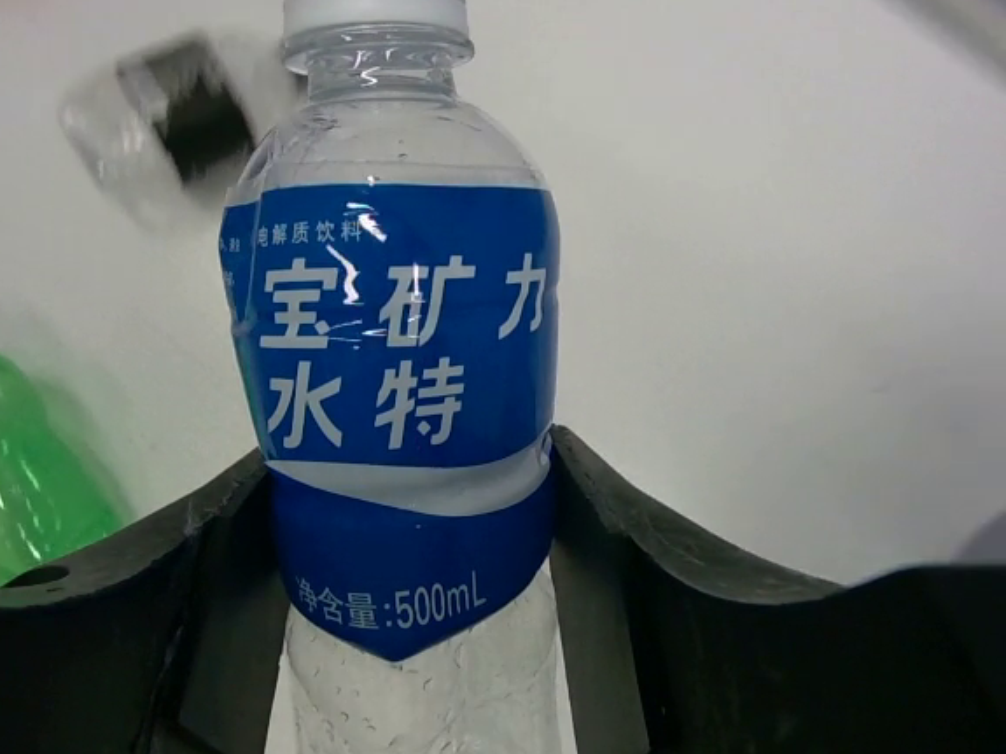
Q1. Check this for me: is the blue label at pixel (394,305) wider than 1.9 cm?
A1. Yes.

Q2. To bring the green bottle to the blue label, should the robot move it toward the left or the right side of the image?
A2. right

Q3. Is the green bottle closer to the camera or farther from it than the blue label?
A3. farther

